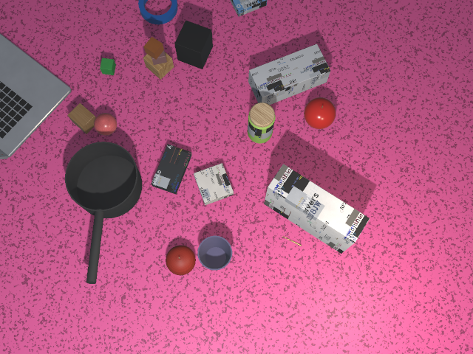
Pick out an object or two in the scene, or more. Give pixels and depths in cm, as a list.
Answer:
- cup (214, 253): 144.6 cm
- pot (103, 188): 148.8 cm

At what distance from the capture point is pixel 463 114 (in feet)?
5.09

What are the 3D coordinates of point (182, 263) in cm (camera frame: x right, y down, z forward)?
(-12.4, 20.0, 138.0)

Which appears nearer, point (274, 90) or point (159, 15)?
point (274, 90)

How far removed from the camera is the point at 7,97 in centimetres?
154.1

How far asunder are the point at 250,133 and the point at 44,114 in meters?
0.53

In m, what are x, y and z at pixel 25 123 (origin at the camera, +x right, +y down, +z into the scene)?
(-0.538, -0.137, 1.524)

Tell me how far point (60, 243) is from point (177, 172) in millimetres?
331

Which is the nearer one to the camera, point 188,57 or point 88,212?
point 88,212

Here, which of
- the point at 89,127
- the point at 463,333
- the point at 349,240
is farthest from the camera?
the point at 89,127

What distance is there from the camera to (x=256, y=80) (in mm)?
1494

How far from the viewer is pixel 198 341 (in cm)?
139.4

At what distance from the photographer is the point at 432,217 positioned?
1.48m

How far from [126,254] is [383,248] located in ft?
2.04

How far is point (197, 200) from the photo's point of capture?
1.49m

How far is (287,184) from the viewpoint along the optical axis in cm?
132.1

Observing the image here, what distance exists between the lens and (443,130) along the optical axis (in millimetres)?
1540

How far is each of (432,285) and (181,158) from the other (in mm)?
683
